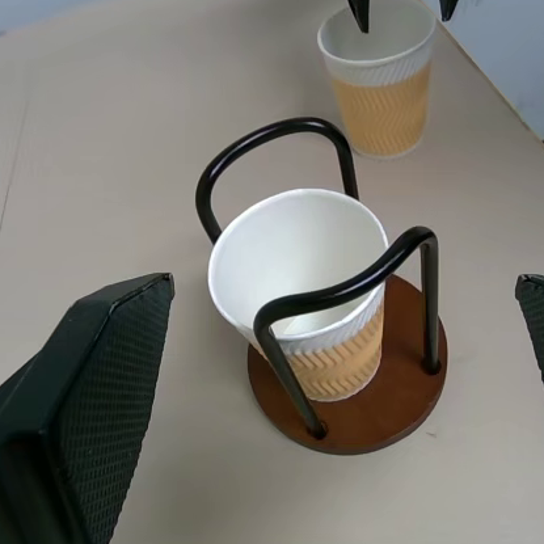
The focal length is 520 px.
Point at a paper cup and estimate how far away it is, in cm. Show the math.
Position in the image: (378, 70)
Edge pixels: (332, 77), (429, 77)
Apparent size = 429 - 332 = 97 px
True size ≈ 6.0 cm
Depth = focal length * true size / apparent size = 520 * 6.0 / 97 = 32.2 cm
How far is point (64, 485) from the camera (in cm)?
6.3
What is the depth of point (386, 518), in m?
0.233
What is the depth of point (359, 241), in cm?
22.1
